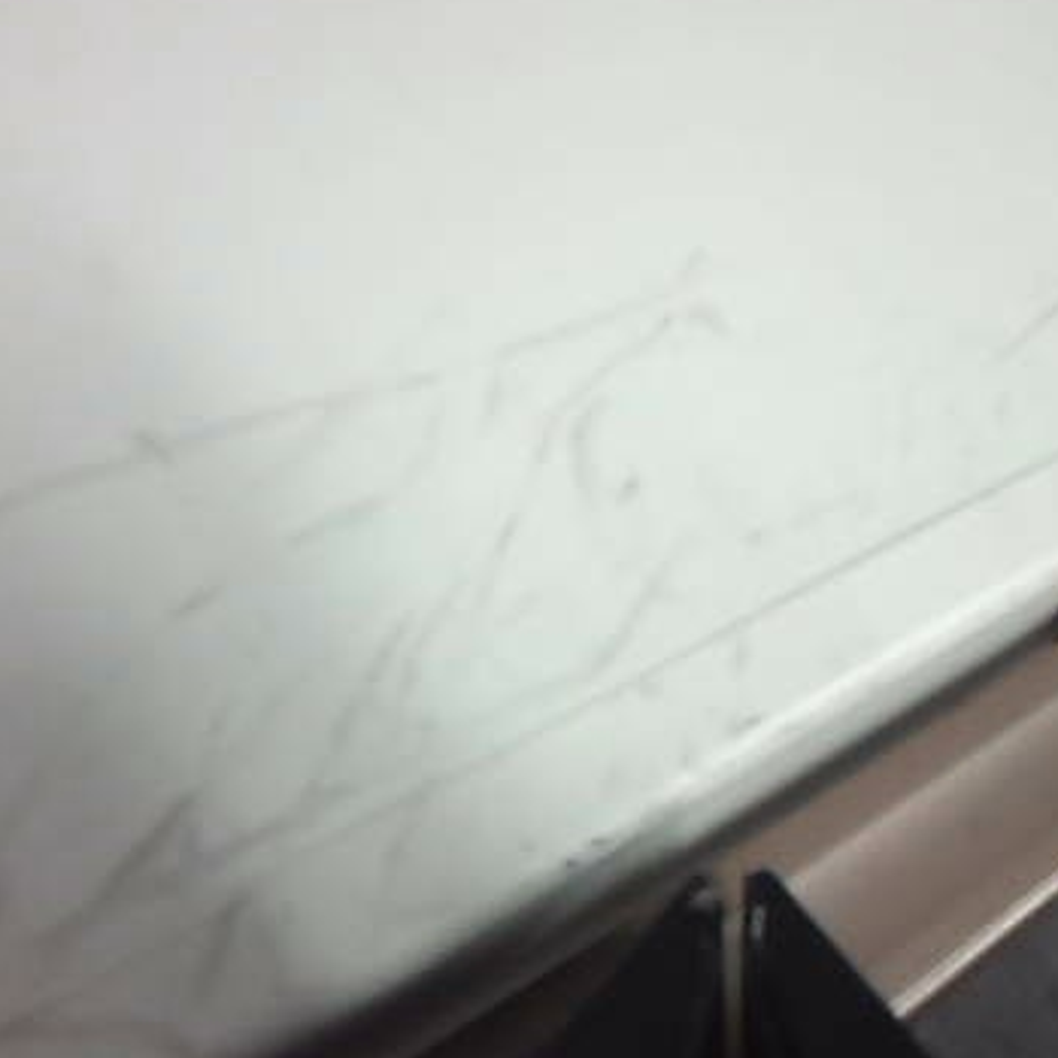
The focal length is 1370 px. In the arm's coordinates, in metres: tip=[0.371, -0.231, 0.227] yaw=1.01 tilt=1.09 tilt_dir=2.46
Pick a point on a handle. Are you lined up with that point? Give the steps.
Handle: at (1032, 783)
Where the gripper would land if lowered vertically: (735, 865)
Error right in the image: about 0.035 m
Error up in the image: about 0.019 m
Image right, in the arm's axes = (cos(yaw), sin(yaw)) = (cos(1.01), sin(1.01)) = (0.532, 0.847)
Image up, in the arm's axes = (-sin(yaw), cos(yaw)) = (-0.847, 0.532)
Move = error right * image right + error up * image up = 0.035 * (0.532, 0.847) + 0.019 * (-0.847, 0.532) = (0.003, 0.040) m
New position = tip + move = (0.371, -0.231) + (0.003, 0.040) = (0.374, -0.191) m
Distance to move = sqrt(0.003^2 + 0.040^2) = 0.040 m
Lined up (within 0.02 m)? 0.040 >= 0.02, so no
